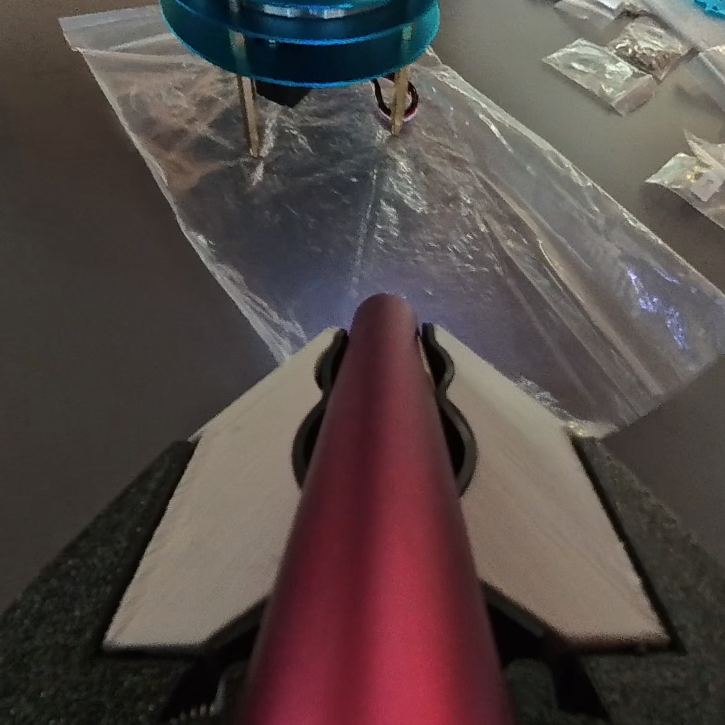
straight-line distance the surface at (322, 34) to the surface at (614, 14) (centimetres) = 23.5
straight-line distance the surface at (138, 575) to the surface at (364, 710) (centimetres) = 4.2
straight-line distance the surface at (471, 108) to the surface at (670, 304) (centimetres) = 14.7
the surface at (195, 378) distance from viewpoint (centimetres) = 20.1
